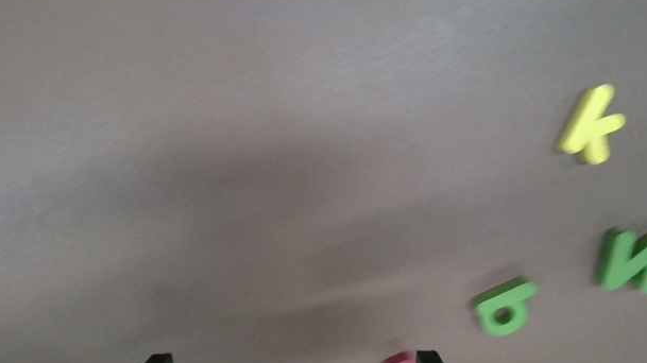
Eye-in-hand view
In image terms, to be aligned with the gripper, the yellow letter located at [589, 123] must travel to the left.
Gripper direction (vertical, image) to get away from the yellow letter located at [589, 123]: down.
